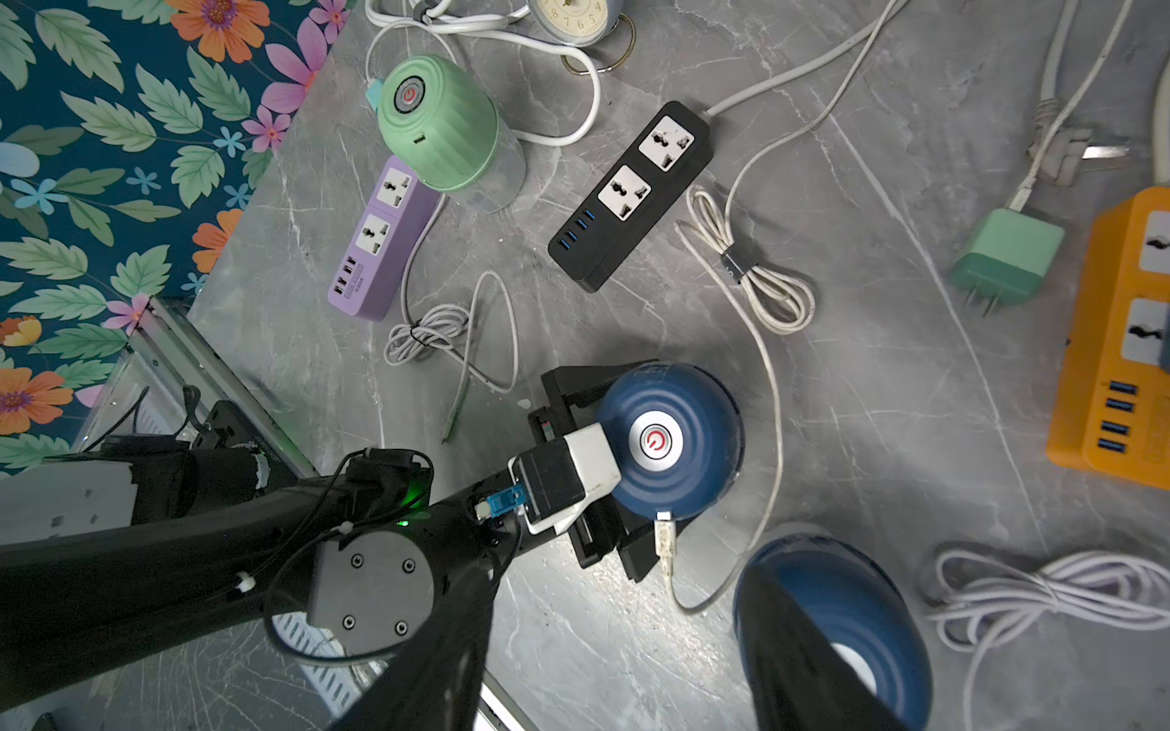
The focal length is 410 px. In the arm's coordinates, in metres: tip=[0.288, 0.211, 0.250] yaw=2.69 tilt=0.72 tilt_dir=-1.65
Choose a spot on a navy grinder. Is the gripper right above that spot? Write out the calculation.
Navy grinder: at (690, 482)
Going straight down, the gripper lands at: (698, 490)
Offset right in the picture: about 0.006 m
Offset up in the picture: about 0.014 m
Picture right, in the arm's axes = (cos(yaw), sin(yaw)) = (cos(2.69), sin(2.69)) = (-0.900, 0.436)
Picture up, in the arm's axes = (-sin(yaw), cos(yaw)) = (-0.436, -0.900)
Move = offset right * picture right + offset up * picture up = 0.006 * (-0.900, 0.436) + 0.014 * (-0.436, -0.900) = (-0.012, -0.010) m
New position = tip + move = (0.288, 0.211) + (-0.012, -0.010) = (0.276, 0.201) m
Length of the move = sqrt((-0.012)^2 + (-0.010)^2) = 0.016 m
Lined up (within 0.02 m)? 0.016 < 0.02, so yes
